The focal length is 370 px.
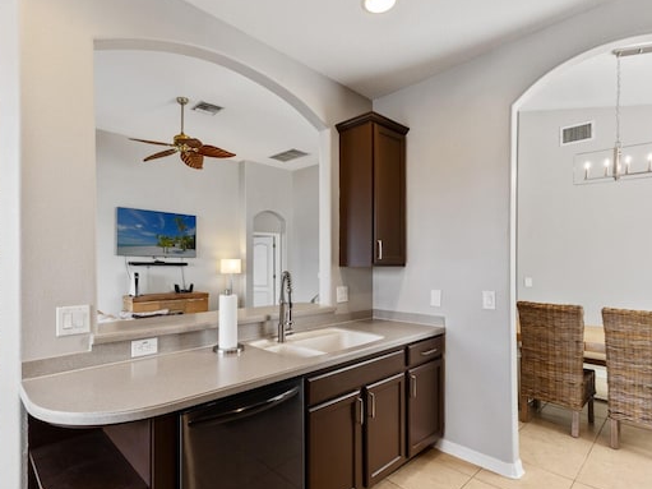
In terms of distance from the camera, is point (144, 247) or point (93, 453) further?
point (144, 247)

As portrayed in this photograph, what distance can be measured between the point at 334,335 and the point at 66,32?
228 centimetres

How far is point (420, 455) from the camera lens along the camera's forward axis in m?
2.70

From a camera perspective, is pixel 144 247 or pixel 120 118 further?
pixel 144 247

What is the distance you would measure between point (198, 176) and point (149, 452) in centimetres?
577

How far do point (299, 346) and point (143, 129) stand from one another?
4.26 m

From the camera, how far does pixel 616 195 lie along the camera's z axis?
4.72 meters

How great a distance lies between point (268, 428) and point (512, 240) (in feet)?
6.48

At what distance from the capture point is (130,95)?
387 centimetres

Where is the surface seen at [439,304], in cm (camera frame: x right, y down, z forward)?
(85, 46, 285)

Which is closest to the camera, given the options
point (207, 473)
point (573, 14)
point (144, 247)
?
point (207, 473)

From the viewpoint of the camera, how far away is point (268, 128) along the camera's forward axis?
16.4 ft

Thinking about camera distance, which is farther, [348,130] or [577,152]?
[577,152]

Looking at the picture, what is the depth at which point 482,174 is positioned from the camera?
2684mm

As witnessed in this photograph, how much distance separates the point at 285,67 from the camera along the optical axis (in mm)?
2608

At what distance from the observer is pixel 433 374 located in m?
2.68

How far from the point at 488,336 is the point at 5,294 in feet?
9.12

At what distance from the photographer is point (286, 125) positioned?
4916 mm

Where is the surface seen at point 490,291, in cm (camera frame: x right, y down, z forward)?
(111, 33, 260)

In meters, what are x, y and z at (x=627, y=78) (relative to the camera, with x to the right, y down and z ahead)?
(2.94, -1.62, 3.92)

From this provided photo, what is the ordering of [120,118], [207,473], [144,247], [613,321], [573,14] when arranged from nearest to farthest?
[207,473] → [573,14] → [613,321] → [120,118] → [144,247]

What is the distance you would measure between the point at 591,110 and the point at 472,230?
138 inches

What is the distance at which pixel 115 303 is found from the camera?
534 centimetres
